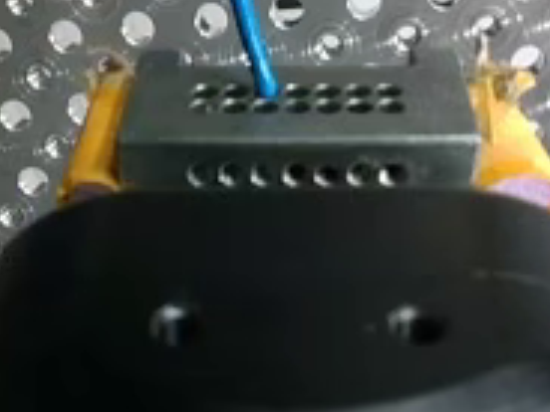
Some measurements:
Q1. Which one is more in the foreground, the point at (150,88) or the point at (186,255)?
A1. point at (186,255)

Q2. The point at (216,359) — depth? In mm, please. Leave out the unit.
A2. 67

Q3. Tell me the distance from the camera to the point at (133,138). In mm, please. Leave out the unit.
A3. 103

